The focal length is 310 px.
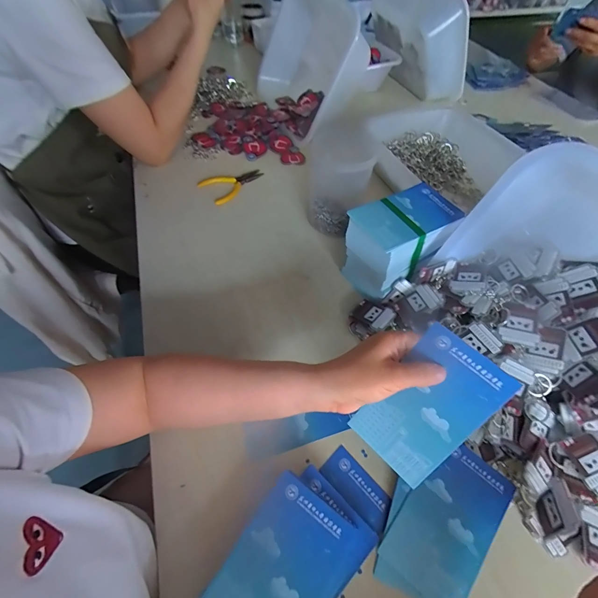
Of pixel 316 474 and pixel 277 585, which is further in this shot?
pixel 316 474

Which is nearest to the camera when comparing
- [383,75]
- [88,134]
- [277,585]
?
[277,585]

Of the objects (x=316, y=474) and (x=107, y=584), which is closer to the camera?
(x=107, y=584)

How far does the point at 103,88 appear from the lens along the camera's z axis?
1.617 ft

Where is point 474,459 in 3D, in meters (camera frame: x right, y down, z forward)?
(0.187, 0.170, 0.325)

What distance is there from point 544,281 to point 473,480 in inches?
9.58

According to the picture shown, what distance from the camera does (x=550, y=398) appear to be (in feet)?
1.172

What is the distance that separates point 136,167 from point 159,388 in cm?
49.9

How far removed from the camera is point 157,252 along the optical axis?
0.481 m

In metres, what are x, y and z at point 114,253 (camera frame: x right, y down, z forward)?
(-0.420, -0.104, 0.698)

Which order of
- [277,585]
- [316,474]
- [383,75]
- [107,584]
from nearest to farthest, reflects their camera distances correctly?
[107,584] < [277,585] < [316,474] < [383,75]

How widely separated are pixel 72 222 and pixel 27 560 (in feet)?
2.135

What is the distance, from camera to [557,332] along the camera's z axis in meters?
0.339

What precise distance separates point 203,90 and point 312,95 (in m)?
0.262

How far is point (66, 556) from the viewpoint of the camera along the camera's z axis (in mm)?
194

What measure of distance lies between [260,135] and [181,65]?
0.188 meters

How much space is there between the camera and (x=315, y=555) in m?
0.264

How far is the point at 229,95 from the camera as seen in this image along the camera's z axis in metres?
0.750

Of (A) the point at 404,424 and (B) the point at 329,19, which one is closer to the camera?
(A) the point at 404,424

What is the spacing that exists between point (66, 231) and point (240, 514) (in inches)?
26.82

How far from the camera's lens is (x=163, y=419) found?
30.4 centimetres

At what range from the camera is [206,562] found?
281 mm

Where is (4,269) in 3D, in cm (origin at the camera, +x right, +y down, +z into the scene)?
(-56.2, -5.6, 58.7)
